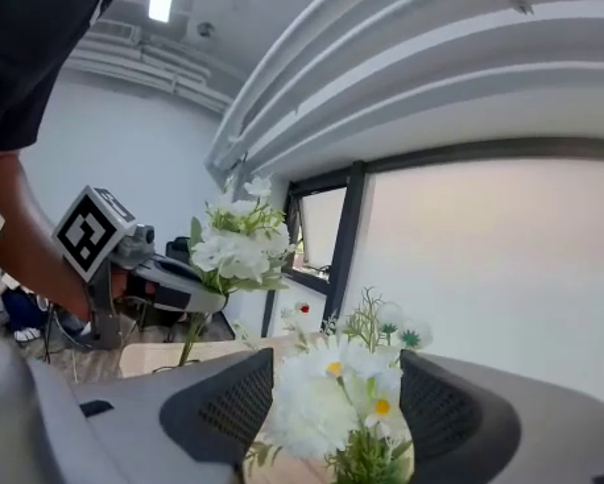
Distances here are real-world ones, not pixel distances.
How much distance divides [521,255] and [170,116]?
125.52 inches

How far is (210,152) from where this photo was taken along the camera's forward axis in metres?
1.885

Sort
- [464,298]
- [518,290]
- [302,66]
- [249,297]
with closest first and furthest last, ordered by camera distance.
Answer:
1. [518,290]
2. [464,298]
3. [302,66]
4. [249,297]

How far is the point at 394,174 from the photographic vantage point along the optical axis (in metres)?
1.033

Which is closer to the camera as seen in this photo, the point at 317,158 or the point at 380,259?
the point at 380,259

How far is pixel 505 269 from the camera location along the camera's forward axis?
0.523m

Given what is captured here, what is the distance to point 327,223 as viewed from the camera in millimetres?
1524

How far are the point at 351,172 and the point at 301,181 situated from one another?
2.000 feet

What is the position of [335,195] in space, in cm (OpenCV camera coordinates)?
(24.2, -34.2, 143.3)

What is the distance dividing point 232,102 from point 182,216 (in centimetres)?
139.7

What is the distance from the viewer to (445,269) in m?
0.737

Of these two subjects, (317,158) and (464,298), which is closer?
(464,298)

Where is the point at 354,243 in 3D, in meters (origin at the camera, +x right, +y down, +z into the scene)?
(0.319, 0.007, 1.193)

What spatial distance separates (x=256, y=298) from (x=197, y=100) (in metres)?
2.264

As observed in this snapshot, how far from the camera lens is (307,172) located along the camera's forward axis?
5.082 ft

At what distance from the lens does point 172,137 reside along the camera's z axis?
202.9 centimetres

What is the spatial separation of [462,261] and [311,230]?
3.976 feet

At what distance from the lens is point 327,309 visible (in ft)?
3.838

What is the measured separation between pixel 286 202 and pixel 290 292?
809 mm

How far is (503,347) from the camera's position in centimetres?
47.2

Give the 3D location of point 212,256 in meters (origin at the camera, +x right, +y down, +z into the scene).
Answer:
(-0.082, 0.013, 0.179)

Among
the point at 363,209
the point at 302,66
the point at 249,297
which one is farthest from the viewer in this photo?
the point at 249,297

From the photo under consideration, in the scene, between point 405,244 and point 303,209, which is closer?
point 405,244
